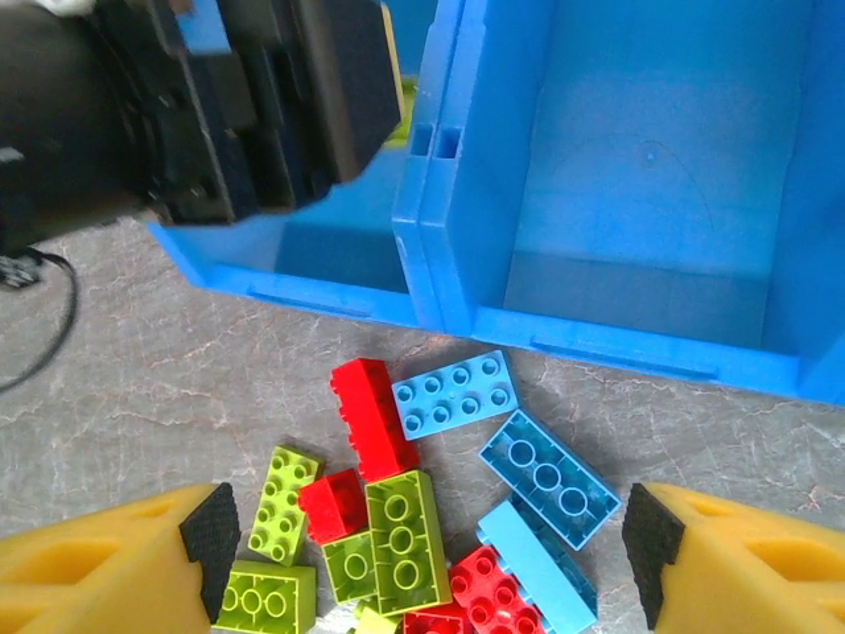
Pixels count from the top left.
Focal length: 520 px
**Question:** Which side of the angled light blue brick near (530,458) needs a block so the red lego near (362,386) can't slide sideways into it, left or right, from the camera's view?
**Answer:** left

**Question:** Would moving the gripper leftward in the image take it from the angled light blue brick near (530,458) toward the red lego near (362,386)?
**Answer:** yes

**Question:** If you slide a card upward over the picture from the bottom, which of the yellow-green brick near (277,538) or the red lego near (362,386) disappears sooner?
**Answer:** the yellow-green brick

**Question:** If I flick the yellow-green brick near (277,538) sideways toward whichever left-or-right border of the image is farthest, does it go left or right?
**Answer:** right

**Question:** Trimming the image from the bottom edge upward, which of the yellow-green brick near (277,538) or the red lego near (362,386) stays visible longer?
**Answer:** the red lego

